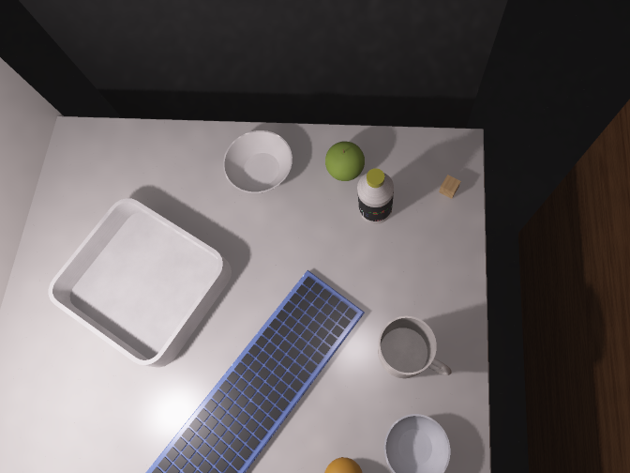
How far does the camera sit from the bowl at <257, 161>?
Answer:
99.9 cm
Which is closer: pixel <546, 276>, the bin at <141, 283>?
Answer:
the bin at <141, 283>
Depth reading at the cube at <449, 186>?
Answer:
90.8 cm
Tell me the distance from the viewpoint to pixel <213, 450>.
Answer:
82.1 cm
